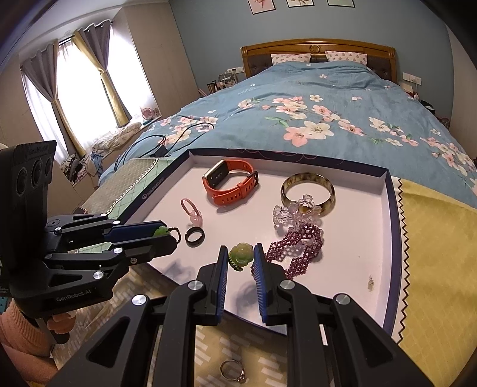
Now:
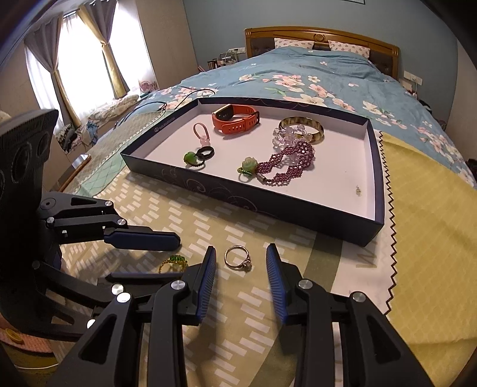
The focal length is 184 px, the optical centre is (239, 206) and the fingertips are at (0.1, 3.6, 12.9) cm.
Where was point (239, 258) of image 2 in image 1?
[234, 371]
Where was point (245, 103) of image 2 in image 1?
[242, 155]
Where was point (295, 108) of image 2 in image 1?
[300, 161]
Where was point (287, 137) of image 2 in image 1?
[291, 214]
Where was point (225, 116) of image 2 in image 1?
[218, 176]
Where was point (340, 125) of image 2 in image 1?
[353, 178]
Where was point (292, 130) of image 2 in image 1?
[297, 204]
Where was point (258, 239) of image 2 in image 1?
[253, 353]
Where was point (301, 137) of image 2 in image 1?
[307, 211]
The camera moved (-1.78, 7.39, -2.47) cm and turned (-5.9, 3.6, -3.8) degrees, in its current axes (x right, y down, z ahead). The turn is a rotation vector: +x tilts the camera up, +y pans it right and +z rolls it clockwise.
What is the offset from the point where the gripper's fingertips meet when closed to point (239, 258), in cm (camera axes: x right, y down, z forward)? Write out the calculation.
Same point in image 1: (234, 371)
Lens distortion: too large to triangulate
Depth ≈ 13.1 cm
Right of the camera ≈ 0.0 cm
Down from the camera ≈ 3.9 cm
Offset = (right, down, depth) - fingertips = (0.0, 3.9, 13.1) - (0.1, 3.6, 12.9) = (-0.1, 0.3, 0.2) cm
If I closed now, would that point be between the fingertips? yes
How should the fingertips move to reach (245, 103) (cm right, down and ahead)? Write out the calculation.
Same point in image 1: (242, 155)
Lens distortion: too large to triangulate
Depth ≈ 27.0 cm
Right of the camera ≈ 1.0 cm
Down from the camera ≈ -17.1 cm
Offset = (right, down, depth) - fingertips = (1.0, -17.1, 27.0) - (0.1, 3.6, 12.9) = (0.9, -20.7, 14.1) cm
If I closed now, would that point be between the fingertips? no
